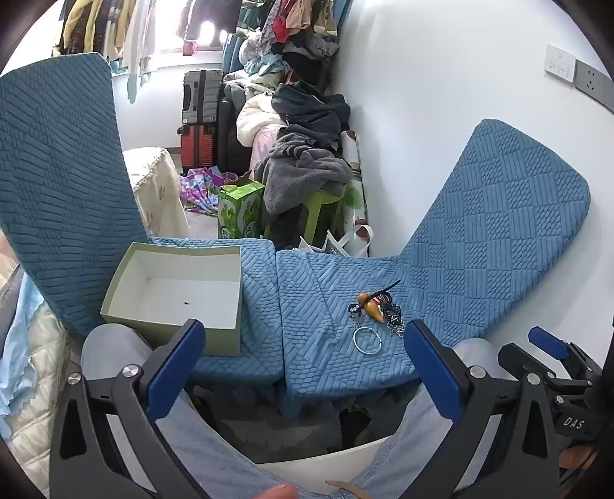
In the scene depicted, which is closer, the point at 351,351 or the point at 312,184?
the point at 351,351

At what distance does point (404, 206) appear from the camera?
76.2cm

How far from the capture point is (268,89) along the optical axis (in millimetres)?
1128

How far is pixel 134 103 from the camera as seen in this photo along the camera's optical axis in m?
1.433

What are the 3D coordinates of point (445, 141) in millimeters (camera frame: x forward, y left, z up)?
(544, -414, 330)

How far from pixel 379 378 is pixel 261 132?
3.745 feet

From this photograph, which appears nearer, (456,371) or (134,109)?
(456,371)

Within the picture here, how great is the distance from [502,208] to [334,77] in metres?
1.460

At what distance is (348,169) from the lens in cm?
81.7

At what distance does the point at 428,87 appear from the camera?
0.557 meters

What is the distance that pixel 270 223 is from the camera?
3.447ft

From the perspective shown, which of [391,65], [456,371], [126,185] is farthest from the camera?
[391,65]

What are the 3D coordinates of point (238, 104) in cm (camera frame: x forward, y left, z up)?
(123.1, 40.9, 94.0)

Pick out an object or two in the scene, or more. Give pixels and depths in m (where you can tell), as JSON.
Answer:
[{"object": "pale green box", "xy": [177, 295], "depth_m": 0.441}, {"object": "green carton", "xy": [240, 209], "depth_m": 0.911}, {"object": "silver bangle", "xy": [367, 339]}, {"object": "green stool", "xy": [311, 220], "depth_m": 0.898}]

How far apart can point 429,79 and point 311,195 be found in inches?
24.07

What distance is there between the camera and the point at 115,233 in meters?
0.381

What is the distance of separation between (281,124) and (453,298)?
0.998 meters

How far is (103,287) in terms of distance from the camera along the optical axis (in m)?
0.333
